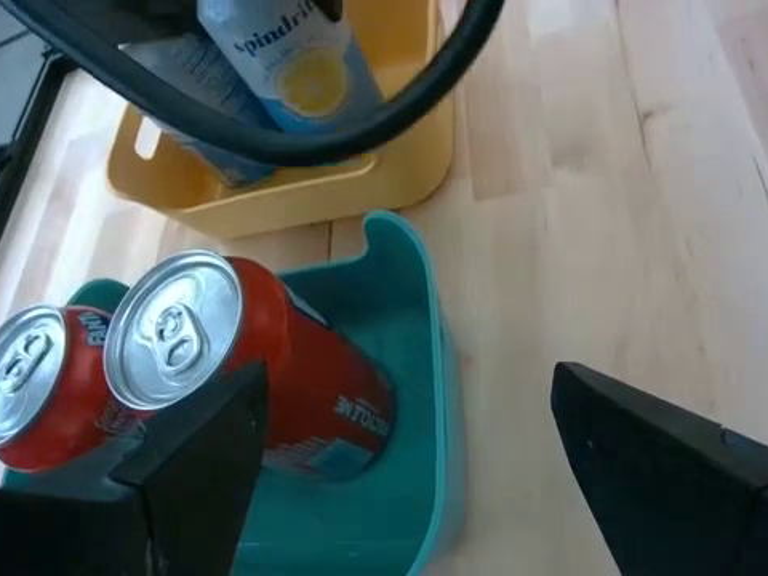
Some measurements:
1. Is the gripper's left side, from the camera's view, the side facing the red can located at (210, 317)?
Yes
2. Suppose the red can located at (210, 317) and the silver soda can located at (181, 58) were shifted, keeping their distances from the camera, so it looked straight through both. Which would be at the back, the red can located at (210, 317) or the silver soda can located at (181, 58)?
The silver soda can
